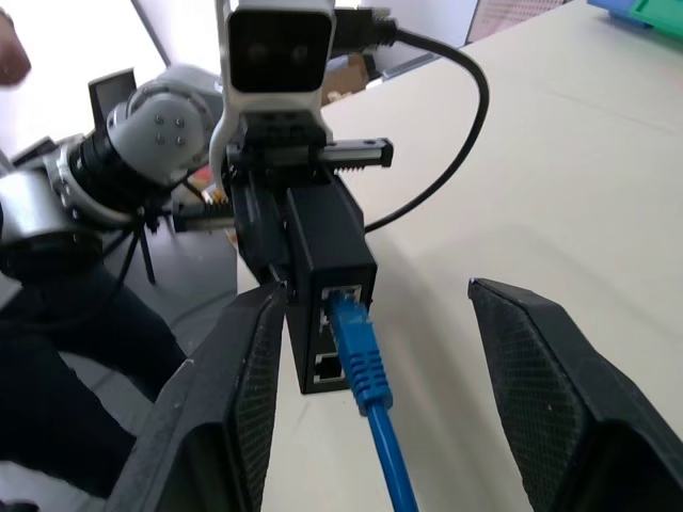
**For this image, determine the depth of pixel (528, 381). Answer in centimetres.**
7.3 centimetres.

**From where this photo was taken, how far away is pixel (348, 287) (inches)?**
5.1 inches.

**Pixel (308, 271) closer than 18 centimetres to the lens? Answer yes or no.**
Yes.

